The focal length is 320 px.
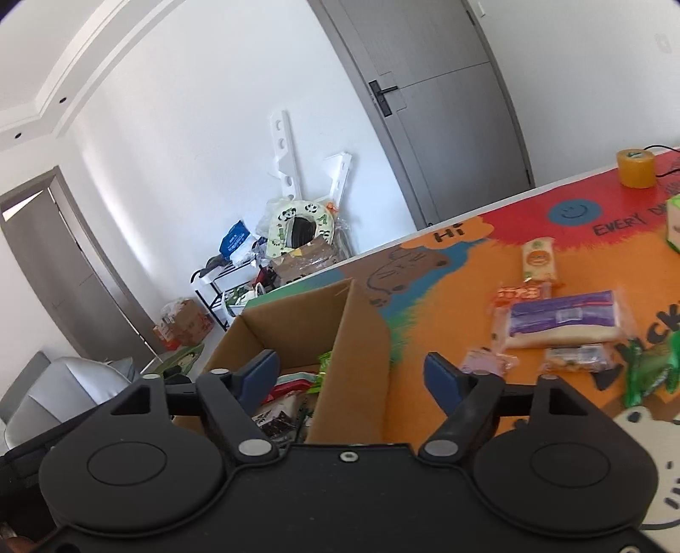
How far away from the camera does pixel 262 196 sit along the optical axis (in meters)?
1.942

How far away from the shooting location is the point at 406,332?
359 millimetres

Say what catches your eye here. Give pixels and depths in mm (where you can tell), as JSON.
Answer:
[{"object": "green packet", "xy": [650, 372]}, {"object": "purple-and-white pack", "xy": [561, 321], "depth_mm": 221}, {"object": "yellow tape roll", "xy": [636, 166]}, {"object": "small orange-faced packet", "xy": [539, 260], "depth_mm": 312}]

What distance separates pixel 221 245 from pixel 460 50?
1920mm

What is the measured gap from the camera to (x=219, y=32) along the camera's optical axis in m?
1.393

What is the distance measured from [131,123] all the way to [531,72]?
8.275ft

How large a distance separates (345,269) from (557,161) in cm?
140.5

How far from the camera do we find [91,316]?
2027 millimetres

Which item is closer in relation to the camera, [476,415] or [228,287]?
[476,415]

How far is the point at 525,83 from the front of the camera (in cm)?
120.5

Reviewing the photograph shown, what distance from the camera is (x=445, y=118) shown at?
1608 millimetres

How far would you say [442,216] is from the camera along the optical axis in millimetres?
1919

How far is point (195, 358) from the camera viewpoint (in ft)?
7.023

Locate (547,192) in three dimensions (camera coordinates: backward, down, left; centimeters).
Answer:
(-47.0, -15.7, -35.3)

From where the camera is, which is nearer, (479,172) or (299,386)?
(299,386)

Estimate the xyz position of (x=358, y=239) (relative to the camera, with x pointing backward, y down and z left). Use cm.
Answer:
(-204.0, -27.0, -6.1)

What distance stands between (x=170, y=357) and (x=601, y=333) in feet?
9.236

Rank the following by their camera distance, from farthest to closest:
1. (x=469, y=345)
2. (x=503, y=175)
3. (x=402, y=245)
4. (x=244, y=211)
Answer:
(x=244, y=211) > (x=503, y=175) > (x=402, y=245) > (x=469, y=345)
